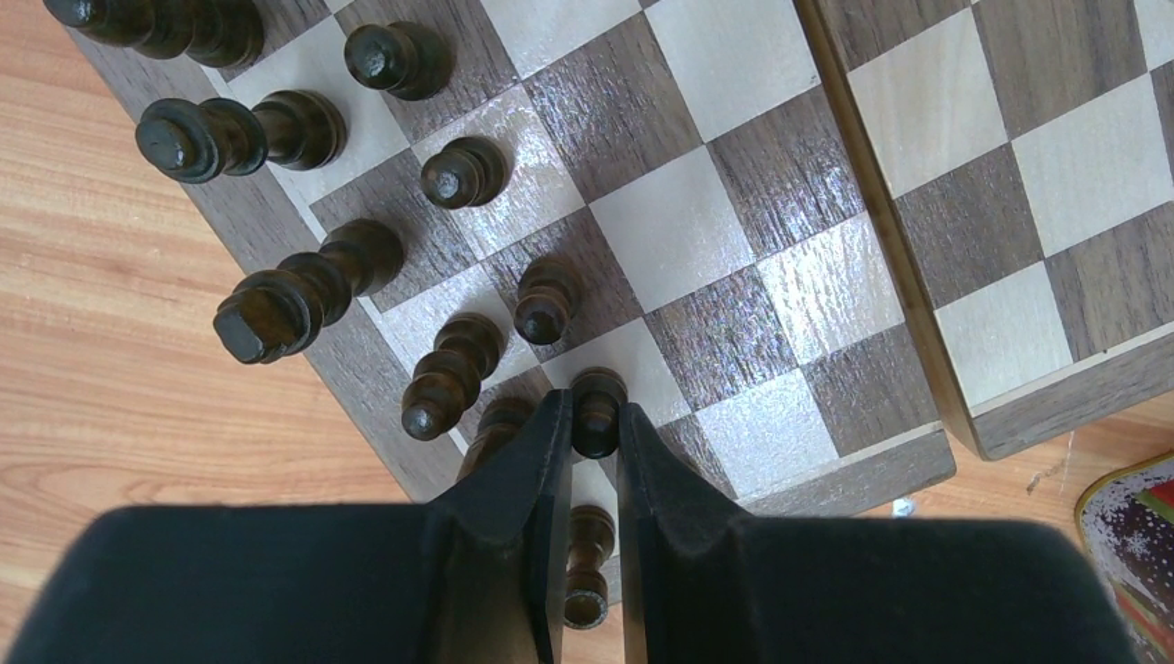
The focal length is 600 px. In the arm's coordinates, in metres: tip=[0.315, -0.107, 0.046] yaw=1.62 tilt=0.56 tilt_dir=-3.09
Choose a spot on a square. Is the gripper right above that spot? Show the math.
Square: pixel (666, 217)
Where the gripper would land: (595, 396)
Error right in the picture ≈ 0.016 m
Error up in the picture ≈ 0.047 m
Picture right, in the arm's axes = (cos(yaw), sin(yaw)) = (cos(1.62), sin(1.62)) = (-0.049, 0.999)
Picture up, in the arm's axes = (-sin(yaw), cos(yaw)) = (-0.999, -0.049)
Move = error right × picture right + error up × picture up = 0.016 × (-0.049, 0.999) + 0.047 × (-0.999, -0.049) = (-0.048, 0.014) m
New position = tip + move = (0.315, -0.107) + (-0.048, 0.014) = (0.267, -0.093) m
Length of the move = √((-0.048)² + 0.014²) = 0.050 m
Lined up (within 0.02 m)? 0.050 ≥ 0.02, so no
